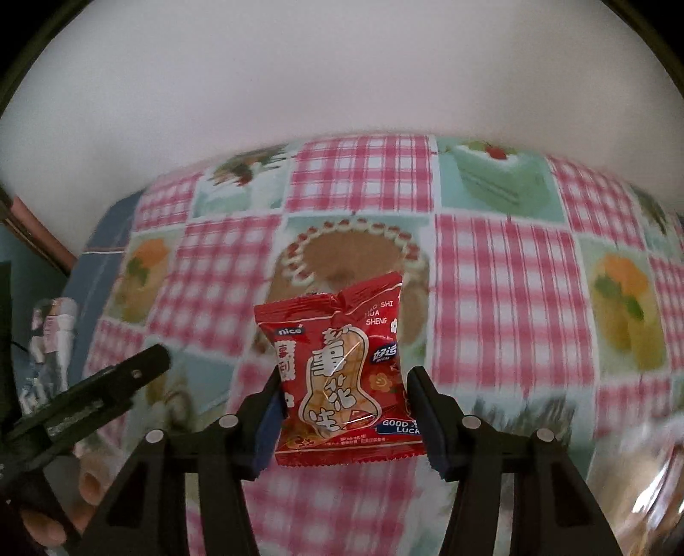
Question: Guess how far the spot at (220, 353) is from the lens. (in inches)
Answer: 6.8 inches

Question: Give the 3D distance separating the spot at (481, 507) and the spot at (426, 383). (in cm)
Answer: 5.5 centimeters

